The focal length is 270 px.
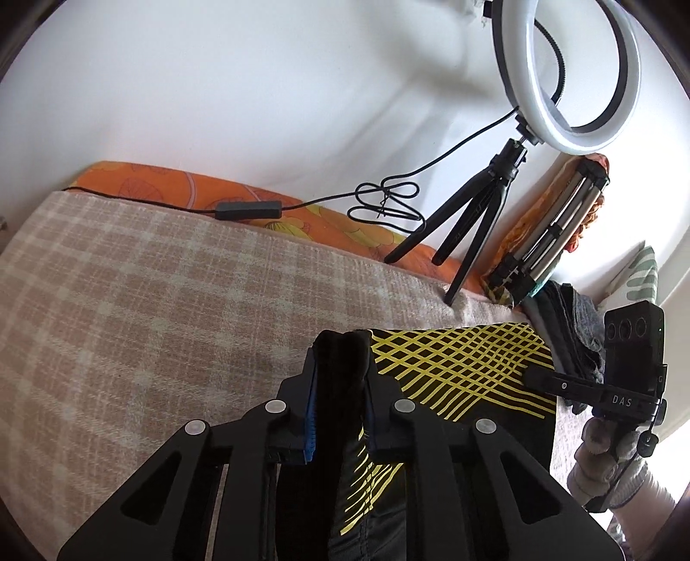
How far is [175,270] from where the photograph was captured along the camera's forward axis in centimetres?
17.7

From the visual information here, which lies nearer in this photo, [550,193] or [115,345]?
[115,345]

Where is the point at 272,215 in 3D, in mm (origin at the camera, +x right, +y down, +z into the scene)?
(-66, -69, 250)

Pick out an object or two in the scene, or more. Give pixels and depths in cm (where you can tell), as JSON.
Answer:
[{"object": "checked beige blanket", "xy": [151, 281], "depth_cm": 16.2}, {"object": "ring light", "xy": [569, 74]}, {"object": "folded metal tripod", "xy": [552, 233], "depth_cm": 30.7}, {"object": "pants", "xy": [457, 371], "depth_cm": 16.1}, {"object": "black tripod", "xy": [470, 216], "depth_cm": 28.2}]

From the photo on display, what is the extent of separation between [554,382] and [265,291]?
246 millimetres

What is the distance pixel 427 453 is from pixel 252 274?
18.5 cm

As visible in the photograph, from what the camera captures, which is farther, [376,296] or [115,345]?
[376,296]

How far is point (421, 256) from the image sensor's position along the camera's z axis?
14.21 inches

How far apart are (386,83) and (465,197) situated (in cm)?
15.0

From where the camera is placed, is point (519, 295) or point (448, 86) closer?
point (448, 86)

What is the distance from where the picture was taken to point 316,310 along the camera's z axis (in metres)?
0.210

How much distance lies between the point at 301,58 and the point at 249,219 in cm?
18.1

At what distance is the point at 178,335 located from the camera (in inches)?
5.82

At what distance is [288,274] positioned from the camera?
22.3cm

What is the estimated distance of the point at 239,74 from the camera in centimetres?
19.6

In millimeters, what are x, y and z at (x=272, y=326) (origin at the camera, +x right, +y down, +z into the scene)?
(-47, 29, 184)

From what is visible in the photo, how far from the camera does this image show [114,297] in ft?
0.454

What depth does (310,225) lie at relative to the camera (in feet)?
0.963
